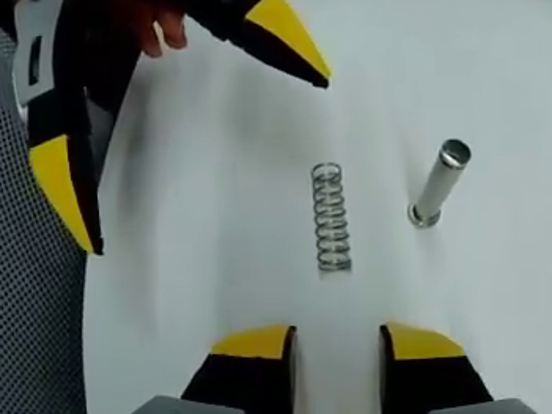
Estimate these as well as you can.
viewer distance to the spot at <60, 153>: 11.0 cm
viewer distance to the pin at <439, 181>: 11.7 cm
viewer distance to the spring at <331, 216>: 16.7 cm
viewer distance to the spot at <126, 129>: 22.2 cm
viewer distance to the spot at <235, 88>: 21.8 cm
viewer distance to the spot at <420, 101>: 18.9 cm
